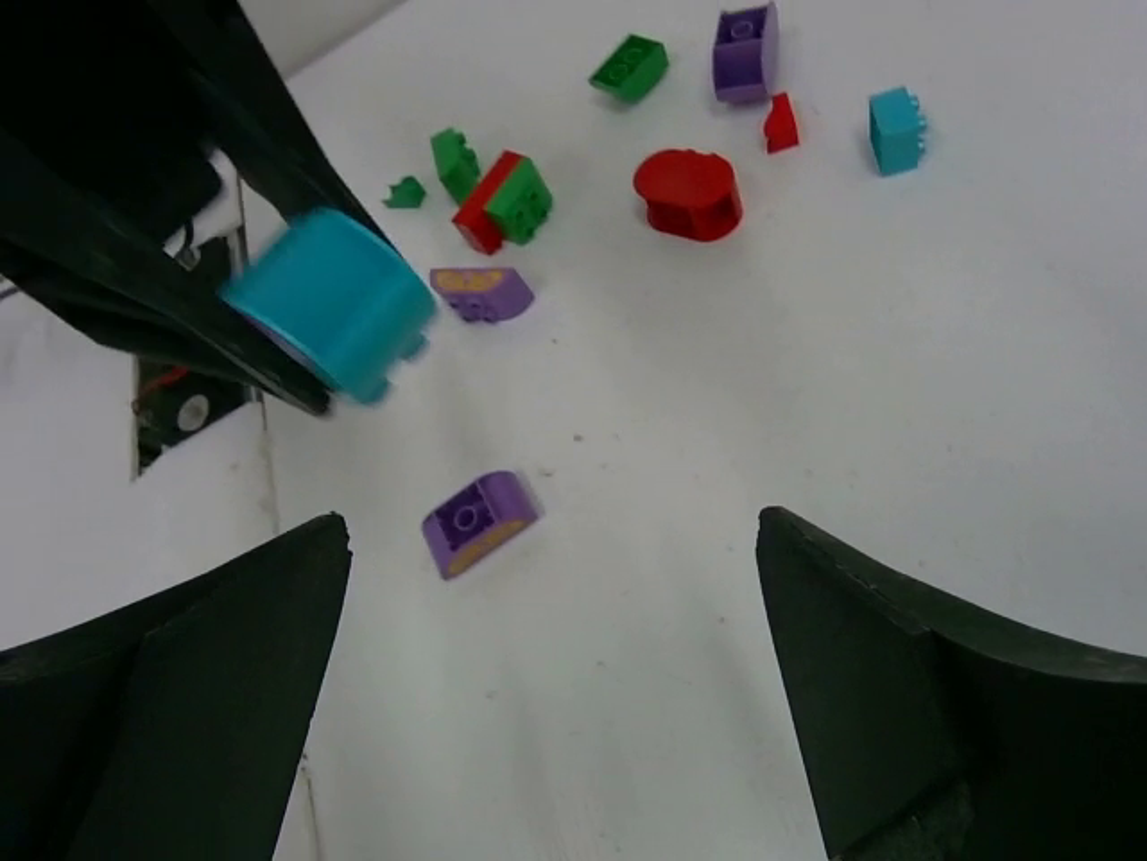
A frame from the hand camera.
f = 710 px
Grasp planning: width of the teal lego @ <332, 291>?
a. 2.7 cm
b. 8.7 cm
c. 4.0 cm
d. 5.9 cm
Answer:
c. 4.0 cm
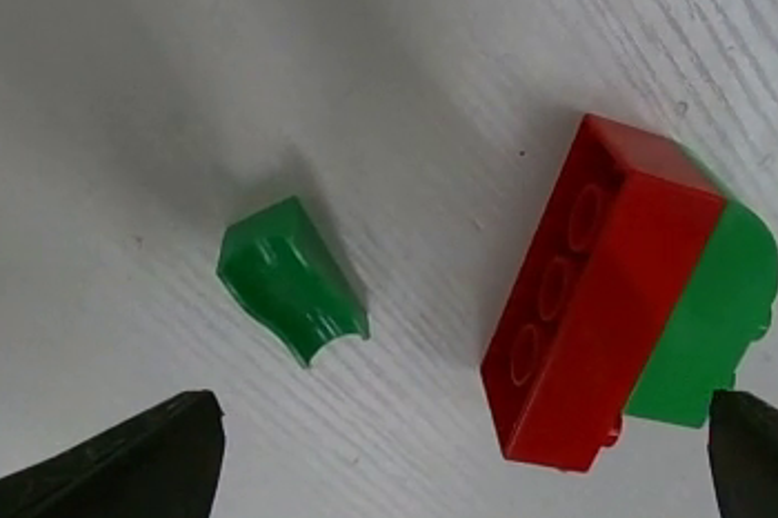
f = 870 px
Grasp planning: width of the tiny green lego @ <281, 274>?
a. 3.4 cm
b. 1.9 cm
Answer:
b. 1.9 cm
